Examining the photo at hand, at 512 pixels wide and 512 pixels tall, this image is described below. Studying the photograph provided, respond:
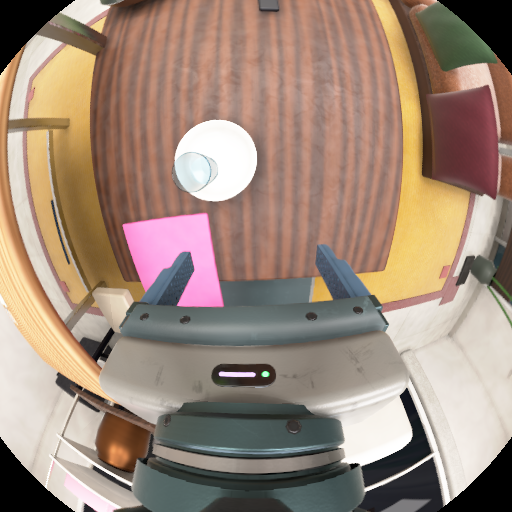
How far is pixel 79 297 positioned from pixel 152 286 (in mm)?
1945

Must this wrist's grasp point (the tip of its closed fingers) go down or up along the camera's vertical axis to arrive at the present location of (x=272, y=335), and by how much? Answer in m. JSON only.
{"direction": "down", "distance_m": 0.026}

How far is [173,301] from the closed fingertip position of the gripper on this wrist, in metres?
0.077

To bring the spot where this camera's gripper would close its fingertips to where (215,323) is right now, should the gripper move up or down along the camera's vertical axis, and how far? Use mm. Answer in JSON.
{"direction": "down", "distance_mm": 25}

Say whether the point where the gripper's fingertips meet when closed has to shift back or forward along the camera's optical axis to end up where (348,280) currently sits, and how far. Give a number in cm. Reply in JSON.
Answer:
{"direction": "back", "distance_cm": 5.7}

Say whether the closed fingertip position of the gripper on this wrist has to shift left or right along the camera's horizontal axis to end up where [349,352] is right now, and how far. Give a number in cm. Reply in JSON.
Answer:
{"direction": "right", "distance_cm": 3.2}

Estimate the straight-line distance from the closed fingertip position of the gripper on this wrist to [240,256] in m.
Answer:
0.358

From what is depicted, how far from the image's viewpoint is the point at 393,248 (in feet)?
3.100

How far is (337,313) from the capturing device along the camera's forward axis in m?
0.068

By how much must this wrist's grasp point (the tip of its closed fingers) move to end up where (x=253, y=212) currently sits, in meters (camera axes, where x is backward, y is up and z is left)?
(-0.299, 0.110, 0.004)

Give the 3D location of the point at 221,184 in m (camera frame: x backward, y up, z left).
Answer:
(-0.418, 0.168, 0.081)

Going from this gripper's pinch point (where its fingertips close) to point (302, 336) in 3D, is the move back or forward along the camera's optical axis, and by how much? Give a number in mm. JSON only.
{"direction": "back", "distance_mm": 103}

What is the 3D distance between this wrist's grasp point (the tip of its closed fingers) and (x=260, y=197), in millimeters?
316

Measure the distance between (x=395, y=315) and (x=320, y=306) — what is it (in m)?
1.737

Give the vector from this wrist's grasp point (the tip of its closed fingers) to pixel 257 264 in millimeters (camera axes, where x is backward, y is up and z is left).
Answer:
(-367, -22, -6)

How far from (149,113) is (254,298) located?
78.2 centimetres

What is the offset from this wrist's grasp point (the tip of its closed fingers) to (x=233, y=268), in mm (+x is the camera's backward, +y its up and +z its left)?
(-374, -34, 62)

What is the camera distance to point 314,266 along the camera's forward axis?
0.533m

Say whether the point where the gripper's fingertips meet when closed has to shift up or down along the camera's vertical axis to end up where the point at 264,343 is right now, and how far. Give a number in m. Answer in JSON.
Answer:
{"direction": "down", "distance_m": 0.029}

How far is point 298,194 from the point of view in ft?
1.444
